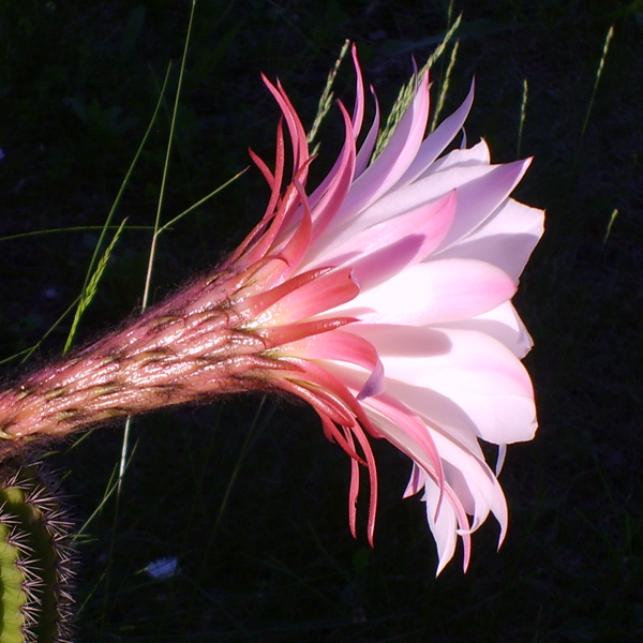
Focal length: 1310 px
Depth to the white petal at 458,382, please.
Close to 34.4 cm.
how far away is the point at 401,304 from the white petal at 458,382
My estimate is 2.6 cm.
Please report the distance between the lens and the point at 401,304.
Somewhere near 34.0 cm.
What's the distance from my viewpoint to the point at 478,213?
The camera is 34.7 cm from the point at 478,213.
